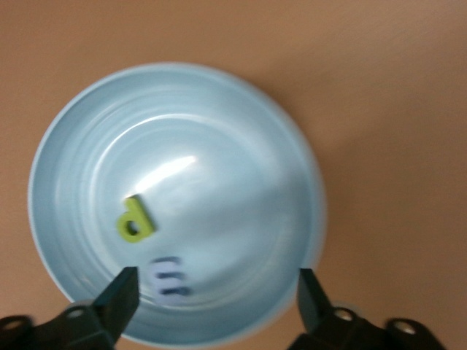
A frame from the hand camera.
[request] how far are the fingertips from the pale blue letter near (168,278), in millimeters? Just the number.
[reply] 71
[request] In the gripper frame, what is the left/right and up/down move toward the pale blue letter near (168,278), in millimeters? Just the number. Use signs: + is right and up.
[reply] -42, -21
